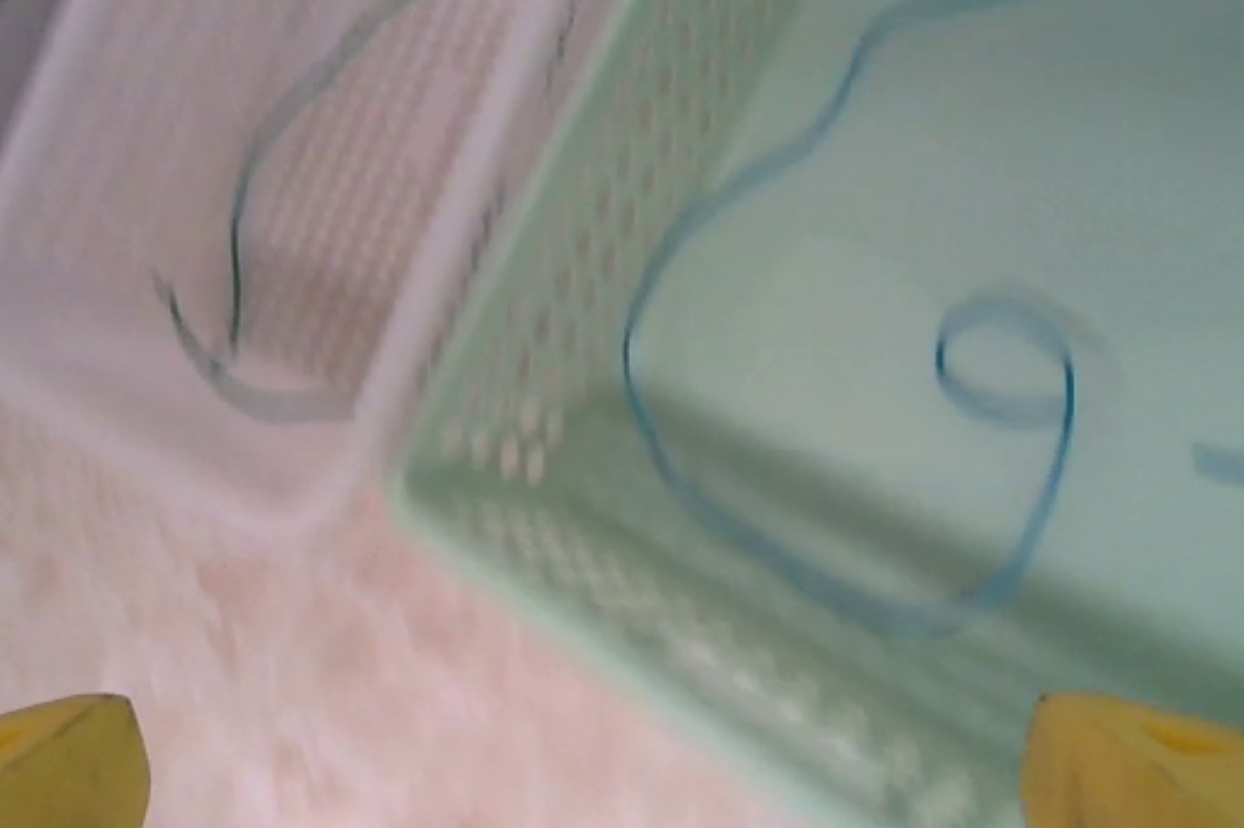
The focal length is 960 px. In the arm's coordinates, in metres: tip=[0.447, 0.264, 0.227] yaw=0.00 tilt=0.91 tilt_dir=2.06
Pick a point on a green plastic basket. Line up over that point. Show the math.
Green plastic basket: pixel (895, 736)
Where the gripper would land: (968, 712)
Gap right in the picture ≈ -0.018 m
Gap up in the picture ≈ -0.006 m
Picture right, in the arm's axes = (cos(yaw), sin(yaw)) = (cos(0.00), sin(0.00)) = (1.000, 0.000)
Picture up, in the arm's axes = (-sin(yaw), cos(yaw)) = (0.000, 1.000)
Move = gap right * picture right + gap up * picture up = -0.018 * (1.000, 0.000) + (-0.006) * (0.000, 1.000) = (-0.018, -0.006) m
New position = tip + move = (0.447, 0.264) + (-0.018, -0.006) = (0.429, 0.258) m
Length of the move = sqrt((-0.018)^2 + (-0.006)^2) = 0.019 m
Lined up before moving (within 0.02 m)? 0.019 < 0.02, so yes
